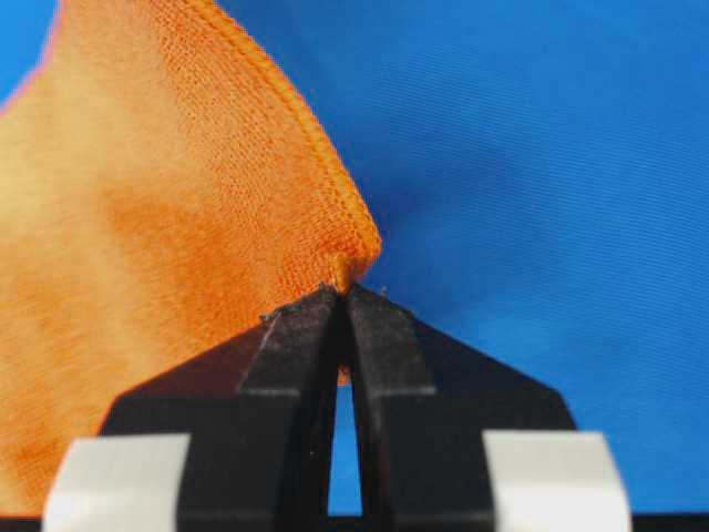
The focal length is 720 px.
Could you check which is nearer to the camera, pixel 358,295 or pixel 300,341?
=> pixel 300,341
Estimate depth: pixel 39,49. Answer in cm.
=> 29.3 cm
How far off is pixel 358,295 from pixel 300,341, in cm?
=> 3.5 cm
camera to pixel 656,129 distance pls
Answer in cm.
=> 27.2 cm
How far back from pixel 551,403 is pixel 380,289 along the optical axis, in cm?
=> 18.0 cm
